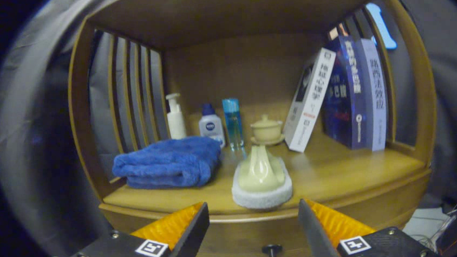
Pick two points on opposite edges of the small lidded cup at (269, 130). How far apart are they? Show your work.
Actual span ≈ 7.2 cm
Opposite edges: (251, 130), (281, 130)
Apparent span = 281 − 251 = 30 px
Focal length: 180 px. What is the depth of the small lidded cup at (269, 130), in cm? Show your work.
Depth = focal length × actual span / apparent span = 180 × 7.2 / 30 = 43.2 cm
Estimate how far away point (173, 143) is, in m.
0.326
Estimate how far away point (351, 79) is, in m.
0.290
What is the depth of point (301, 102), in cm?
36.9
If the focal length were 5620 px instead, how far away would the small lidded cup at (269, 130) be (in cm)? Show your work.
Depth = focal length × actual span / apparent span = 5620 × 7.2 / 30 = 1348.8 cm
